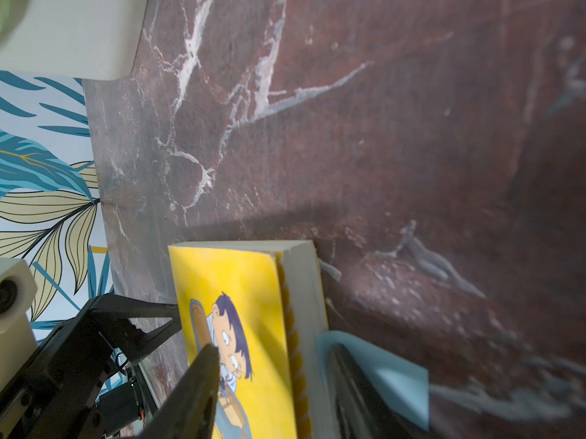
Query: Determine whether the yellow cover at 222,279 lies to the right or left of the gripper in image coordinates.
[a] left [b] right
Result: a
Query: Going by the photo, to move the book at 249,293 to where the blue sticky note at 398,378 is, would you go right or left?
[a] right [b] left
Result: a
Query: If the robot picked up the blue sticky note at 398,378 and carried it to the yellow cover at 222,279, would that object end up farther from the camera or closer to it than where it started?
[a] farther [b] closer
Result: a
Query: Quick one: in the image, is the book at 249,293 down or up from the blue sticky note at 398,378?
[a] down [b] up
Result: b
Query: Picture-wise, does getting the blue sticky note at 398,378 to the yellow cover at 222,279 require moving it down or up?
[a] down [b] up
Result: b
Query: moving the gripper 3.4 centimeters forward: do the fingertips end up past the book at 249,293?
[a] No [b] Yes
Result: b
